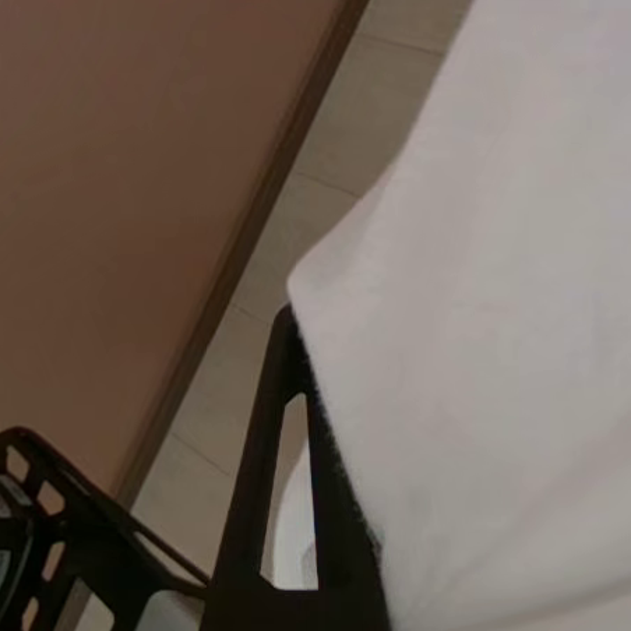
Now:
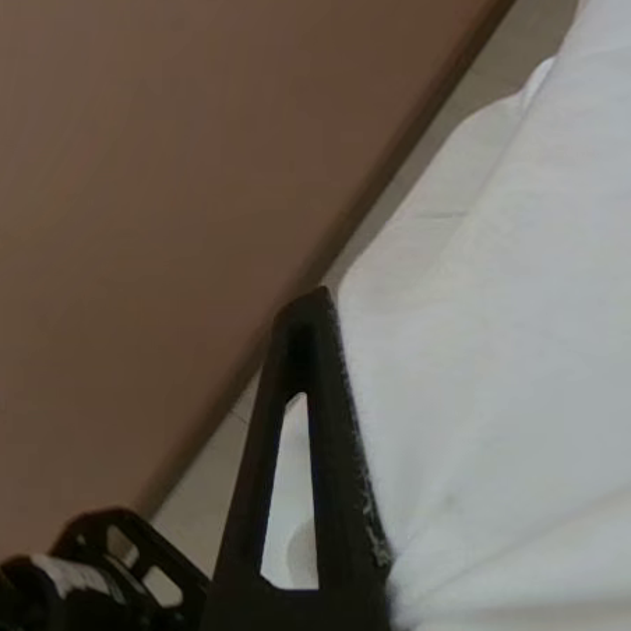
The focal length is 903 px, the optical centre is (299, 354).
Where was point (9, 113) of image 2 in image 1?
out of view
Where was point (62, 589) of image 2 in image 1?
out of view
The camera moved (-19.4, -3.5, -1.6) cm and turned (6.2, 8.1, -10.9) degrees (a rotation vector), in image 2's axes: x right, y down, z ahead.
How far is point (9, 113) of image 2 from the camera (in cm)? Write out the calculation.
In image 1: out of view, so can't triangulate
Estimated depth ≈ 86.0 cm
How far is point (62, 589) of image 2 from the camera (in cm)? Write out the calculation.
In image 1: out of view, so can't triangulate
Estimated depth ≈ 54.7 cm
